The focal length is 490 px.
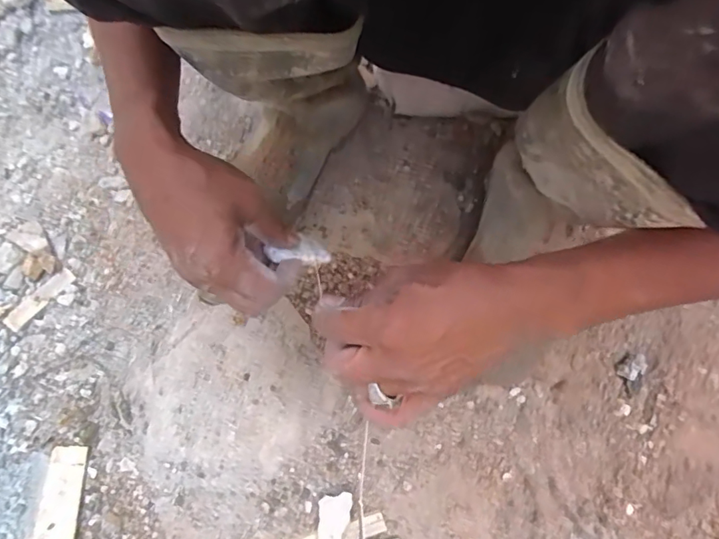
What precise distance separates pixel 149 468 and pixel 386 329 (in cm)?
28.9

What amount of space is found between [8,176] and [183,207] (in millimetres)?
442

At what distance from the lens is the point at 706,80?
16.9cm

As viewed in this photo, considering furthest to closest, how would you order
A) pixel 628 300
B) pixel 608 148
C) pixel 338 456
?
pixel 338 456 → pixel 628 300 → pixel 608 148

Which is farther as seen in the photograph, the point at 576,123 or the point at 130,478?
the point at 130,478

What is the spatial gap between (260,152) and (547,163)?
0.918ft

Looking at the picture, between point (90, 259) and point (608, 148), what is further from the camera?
point (90, 259)

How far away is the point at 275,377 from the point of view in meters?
0.454

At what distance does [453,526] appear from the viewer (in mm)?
425

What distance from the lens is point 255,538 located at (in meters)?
0.412

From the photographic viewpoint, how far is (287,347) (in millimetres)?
473

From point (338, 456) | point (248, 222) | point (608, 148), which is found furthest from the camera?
point (338, 456)

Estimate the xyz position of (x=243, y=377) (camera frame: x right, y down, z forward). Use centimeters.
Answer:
(-11.0, 10.1, 45.3)

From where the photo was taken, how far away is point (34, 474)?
43.8 cm

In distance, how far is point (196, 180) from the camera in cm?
29.5

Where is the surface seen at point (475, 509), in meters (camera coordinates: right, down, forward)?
(0.095, 0.201, 0.431)

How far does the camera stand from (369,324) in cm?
29.8

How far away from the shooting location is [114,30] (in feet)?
0.960

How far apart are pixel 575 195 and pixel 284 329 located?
0.280 meters

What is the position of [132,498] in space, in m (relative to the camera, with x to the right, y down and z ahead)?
(-0.205, 0.206, 0.426)

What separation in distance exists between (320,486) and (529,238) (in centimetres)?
28.1

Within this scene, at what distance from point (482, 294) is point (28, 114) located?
2.090 ft

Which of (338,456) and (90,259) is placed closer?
(338,456)
